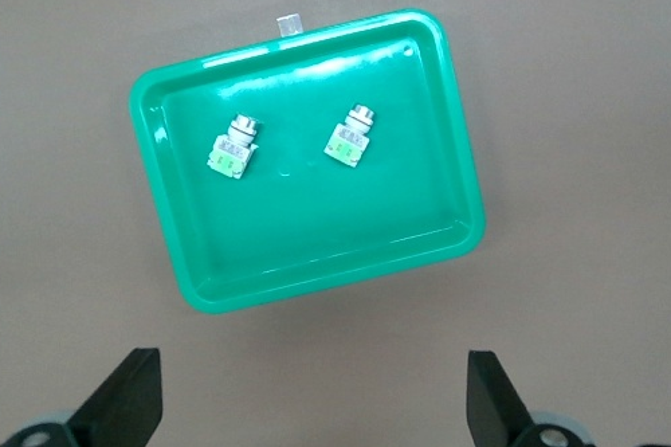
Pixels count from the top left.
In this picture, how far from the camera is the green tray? The camera is 574 millimeters from the green tray.
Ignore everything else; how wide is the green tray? About 330 millimeters across.
